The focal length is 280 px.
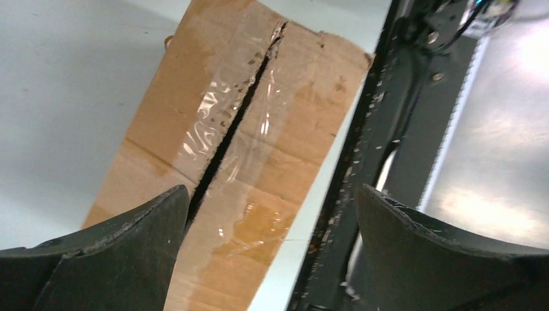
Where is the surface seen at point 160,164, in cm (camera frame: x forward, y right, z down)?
(19.2, -8.0, 0.6)

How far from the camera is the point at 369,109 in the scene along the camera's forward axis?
0.405m

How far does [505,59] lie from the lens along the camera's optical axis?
0.402 meters

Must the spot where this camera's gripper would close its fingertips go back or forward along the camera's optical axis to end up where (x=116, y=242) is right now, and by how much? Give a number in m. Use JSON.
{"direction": "back", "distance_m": 0.069}

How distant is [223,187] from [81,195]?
33.6 cm

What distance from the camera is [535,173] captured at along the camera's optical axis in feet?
1.370

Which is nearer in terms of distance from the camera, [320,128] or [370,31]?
[320,128]

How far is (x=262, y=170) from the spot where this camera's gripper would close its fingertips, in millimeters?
47

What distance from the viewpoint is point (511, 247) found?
67 mm

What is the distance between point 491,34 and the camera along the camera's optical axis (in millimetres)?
397

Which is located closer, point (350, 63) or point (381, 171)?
point (350, 63)

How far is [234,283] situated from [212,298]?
20mm

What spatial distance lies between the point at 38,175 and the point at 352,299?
508 millimetres

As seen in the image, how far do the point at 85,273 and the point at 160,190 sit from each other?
0.130 meters

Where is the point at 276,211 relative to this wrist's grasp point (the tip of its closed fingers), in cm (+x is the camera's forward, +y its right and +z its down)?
(5.3, 0.2, 2.3)

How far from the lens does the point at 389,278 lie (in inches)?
4.13

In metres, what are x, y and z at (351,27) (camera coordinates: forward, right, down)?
(0.394, 0.107, -0.183)

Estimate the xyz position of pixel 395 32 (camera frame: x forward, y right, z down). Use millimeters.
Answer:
(394, 170, -177)

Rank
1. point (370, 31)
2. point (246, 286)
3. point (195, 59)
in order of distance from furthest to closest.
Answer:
point (370, 31)
point (246, 286)
point (195, 59)

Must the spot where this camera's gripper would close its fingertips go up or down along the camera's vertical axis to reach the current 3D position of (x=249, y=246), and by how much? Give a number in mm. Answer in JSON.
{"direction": "down", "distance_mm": 49}

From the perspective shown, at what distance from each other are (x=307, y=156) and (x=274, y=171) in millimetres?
26

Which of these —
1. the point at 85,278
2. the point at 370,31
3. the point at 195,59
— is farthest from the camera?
the point at 370,31

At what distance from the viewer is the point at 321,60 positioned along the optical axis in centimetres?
18.7

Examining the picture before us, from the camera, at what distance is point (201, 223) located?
19.5 cm

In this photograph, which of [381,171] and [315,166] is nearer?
[315,166]

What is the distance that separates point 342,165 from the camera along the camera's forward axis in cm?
41.5

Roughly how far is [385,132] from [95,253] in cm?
39.8
